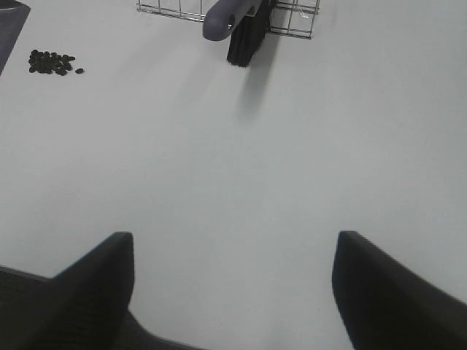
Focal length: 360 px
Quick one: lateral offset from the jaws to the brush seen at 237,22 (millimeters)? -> 11 to the right
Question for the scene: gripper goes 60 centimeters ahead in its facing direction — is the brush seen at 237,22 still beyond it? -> No
